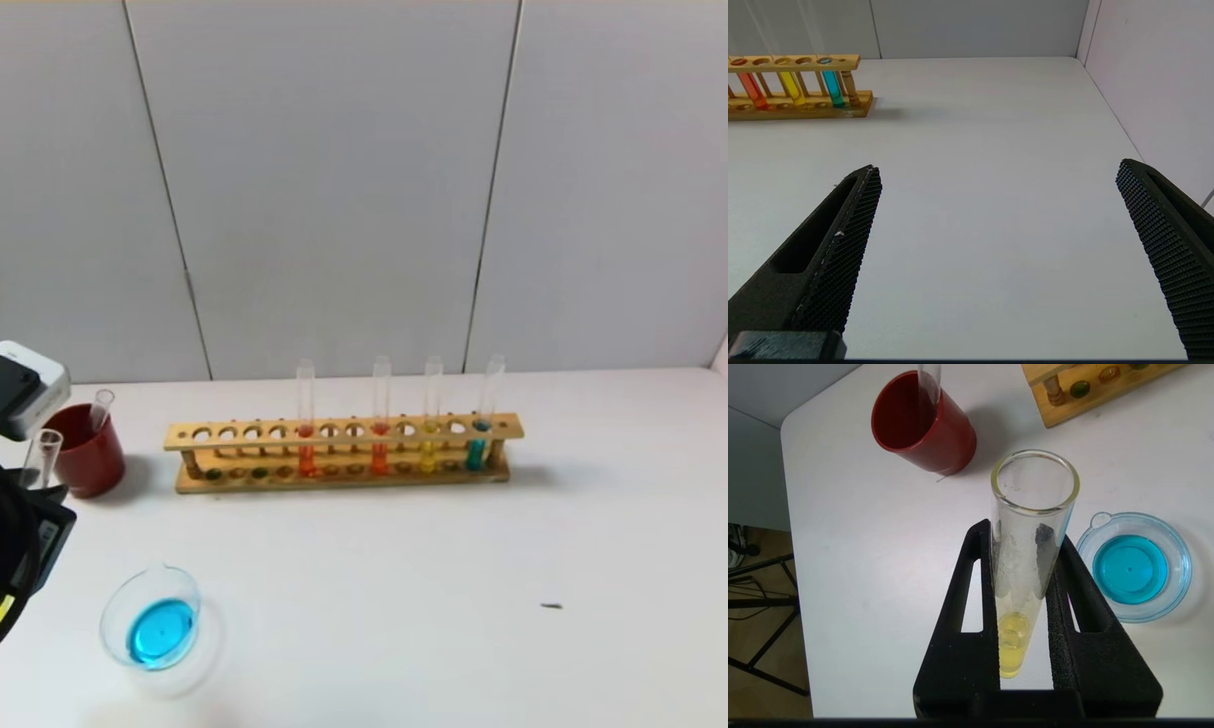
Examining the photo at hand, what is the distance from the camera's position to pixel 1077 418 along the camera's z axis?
1.093 ft

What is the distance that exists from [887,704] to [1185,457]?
0.409 metres

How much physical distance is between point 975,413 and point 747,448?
1.489ft

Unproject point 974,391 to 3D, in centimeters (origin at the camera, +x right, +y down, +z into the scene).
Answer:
(0.5, -18.8, 39.3)

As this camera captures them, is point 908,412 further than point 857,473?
No

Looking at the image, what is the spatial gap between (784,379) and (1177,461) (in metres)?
0.518

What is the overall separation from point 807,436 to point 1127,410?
0.455 m

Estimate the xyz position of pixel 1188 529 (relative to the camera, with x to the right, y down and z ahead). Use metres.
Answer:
(0.191, -0.014, 0.275)

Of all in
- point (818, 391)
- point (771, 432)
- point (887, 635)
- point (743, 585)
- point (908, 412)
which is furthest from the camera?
point (743, 585)

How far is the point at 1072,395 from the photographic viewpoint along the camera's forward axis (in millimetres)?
326

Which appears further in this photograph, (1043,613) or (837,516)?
(837,516)

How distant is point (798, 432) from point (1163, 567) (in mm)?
542

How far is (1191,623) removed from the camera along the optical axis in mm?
265

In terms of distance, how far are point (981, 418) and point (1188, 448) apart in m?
0.220

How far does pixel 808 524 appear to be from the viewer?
0.486 m

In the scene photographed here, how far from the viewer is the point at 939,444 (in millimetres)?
317

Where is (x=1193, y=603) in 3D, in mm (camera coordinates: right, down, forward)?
(189, 49, 266)

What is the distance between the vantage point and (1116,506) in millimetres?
305

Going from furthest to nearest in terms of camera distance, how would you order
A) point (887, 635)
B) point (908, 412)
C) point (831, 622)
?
1. point (831, 622)
2. point (887, 635)
3. point (908, 412)

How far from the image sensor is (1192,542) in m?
0.273

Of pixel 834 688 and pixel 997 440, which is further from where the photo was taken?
pixel 834 688

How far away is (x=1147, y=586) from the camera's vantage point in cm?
28.2

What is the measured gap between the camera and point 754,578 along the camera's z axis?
175.9cm
